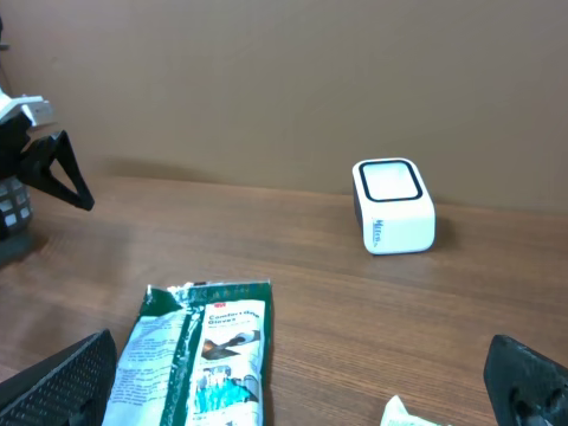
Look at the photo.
Distance between the spot at pixel (79, 374) and the spot at pixel (386, 205) please
(1) 230 millimetres
(2) 421 millimetres
(2)
How far is the spot at pixel (434, 86) from the spot at pixel (524, 317)?
(1) 235 millimetres
(2) 119 millimetres
(3) 167 millimetres
(4) 331 millimetres
(4)
Between the spot at pixel (295, 367) and the spot at pixel (226, 204), how far is it?
(1) 383 millimetres
(2) 83 millimetres
(3) 178 millimetres
(4) 824 millimetres
(1)
is the spot at pixel (434, 86) more distant from the lens than the spot at pixel (226, 204)
(1) Yes
(2) No
(2)
Looking at this photo, what's the depth of the spot at pixel (322, 376)?
(1) 3211 millimetres
(2) 317 millimetres
(3) 686 millimetres
(4) 1484 millimetres
(2)
Which one is less deep in the scene, the spot at pixel (79, 374) or the spot at pixel (524, 317)?
(1) the spot at pixel (79, 374)
(2) the spot at pixel (524, 317)
(1)
I want to know how far the spot at pixel (386, 205) is from the camera.
(1) 683 millimetres
(2) 465 millimetres
(2)
